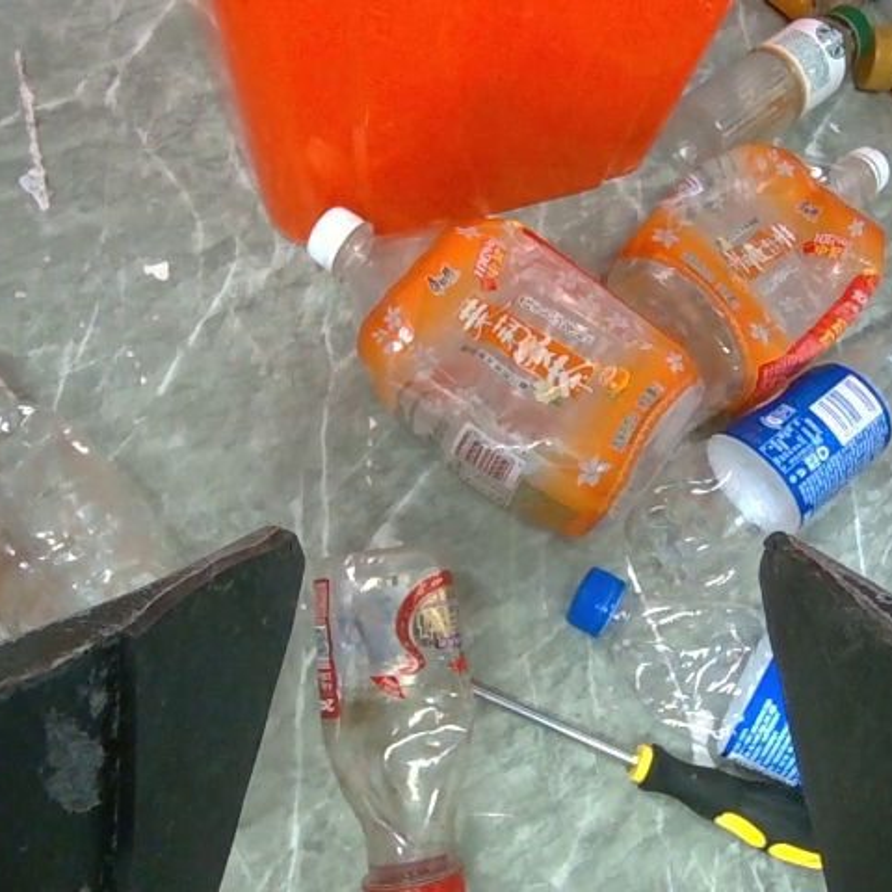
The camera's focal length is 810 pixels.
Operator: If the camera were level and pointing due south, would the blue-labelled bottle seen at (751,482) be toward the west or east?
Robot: west
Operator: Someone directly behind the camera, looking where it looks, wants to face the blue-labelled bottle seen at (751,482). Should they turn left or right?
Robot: right
